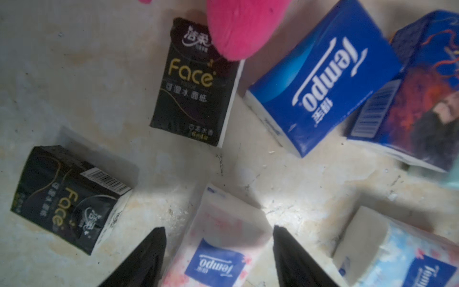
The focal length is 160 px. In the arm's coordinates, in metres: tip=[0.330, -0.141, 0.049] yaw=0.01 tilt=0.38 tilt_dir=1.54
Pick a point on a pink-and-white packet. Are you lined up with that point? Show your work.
Pink-and-white packet: pixel (218, 249)
Where the gripper would land: (222, 229)
Error right in the picture ≈ -0.003 m
Error up in the picture ≈ -0.012 m
Picture right, in the arm's axes = (cos(yaw), sin(yaw)) = (cos(0.01), sin(0.01)) = (1.000, 0.010)
Picture up, in the arm's axes = (-sin(yaw), cos(yaw)) = (-0.010, 1.000)
Move = error right * picture right + error up * picture up = -0.003 * (1.000, 0.010) + (-0.012) * (-0.010, 1.000) = (-0.003, -0.012) m
Goal = tip + move = (0.330, -0.141) + (-0.003, -0.012) = (0.327, -0.153) m
Length of the move = sqrt((-0.003)^2 + (-0.012)^2) = 0.012 m
Lined up (within 0.02 m)? 0.012 < 0.02, so yes
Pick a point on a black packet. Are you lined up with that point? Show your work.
Black packet: pixel (196, 86)
Where the gripper would land: (222, 229)
Error right in the picture ≈ -0.015 m
Error up in the picture ≈ 0.082 m
Picture right, in the arm's axes = (cos(yaw), sin(yaw)) = (cos(0.01), sin(0.01)) = (1.000, 0.010)
Picture up, in the arm's axes = (-sin(yaw), cos(yaw)) = (-0.010, 1.000)
Move = error right * picture right + error up * picture up = -0.015 * (1.000, 0.010) + 0.082 * (-0.010, 1.000) = (-0.016, 0.082) m
Goal = tip + move = (0.330, -0.141) + (-0.016, 0.082) = (0.314, -0.059) m
Length of the move = sqrt((-0.016)^2 + 0.082^2) = 0.084 m
Lined up (within 0.02 m)? 0.084 >= 0.02, so no
